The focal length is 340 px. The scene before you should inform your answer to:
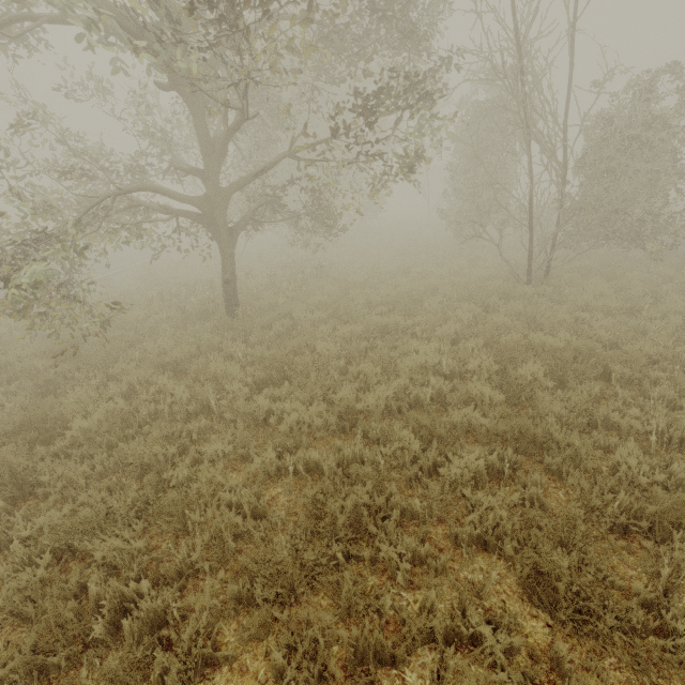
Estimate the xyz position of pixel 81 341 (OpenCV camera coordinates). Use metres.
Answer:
(-6.60, -0.01, 8.67)

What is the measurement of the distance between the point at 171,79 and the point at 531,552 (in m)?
9.41

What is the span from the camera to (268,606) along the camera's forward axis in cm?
279

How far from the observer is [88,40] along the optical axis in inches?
182

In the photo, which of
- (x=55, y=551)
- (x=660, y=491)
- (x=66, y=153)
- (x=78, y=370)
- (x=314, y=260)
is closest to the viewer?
(x=660, y=491)

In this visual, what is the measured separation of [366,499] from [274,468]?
1.40 metres

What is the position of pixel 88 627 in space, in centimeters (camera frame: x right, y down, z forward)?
(-226, 254, 305)

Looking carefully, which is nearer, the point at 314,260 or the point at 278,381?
the point at 278,381

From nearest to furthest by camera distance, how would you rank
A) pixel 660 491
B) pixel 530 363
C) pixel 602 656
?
1. pixel 602 656
2. pixel 660 491
3. pixel 530 363

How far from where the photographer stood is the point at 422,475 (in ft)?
13.5

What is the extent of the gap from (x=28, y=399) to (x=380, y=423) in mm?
6462

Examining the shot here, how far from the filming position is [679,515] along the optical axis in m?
3.18

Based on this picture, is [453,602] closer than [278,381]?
Yes

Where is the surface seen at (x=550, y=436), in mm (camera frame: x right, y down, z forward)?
(2759, 1241, 4539)

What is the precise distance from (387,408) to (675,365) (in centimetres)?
516

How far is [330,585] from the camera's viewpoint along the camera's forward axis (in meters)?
3.23

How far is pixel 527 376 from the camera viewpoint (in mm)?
5590

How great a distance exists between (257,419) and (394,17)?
879 cm

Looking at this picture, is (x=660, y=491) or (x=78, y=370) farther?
(x=78, y=370)

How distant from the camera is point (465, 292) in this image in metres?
9.96

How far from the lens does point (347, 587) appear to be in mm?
2795

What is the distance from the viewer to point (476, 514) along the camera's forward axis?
3.56m

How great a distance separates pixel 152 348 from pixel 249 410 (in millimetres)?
3710
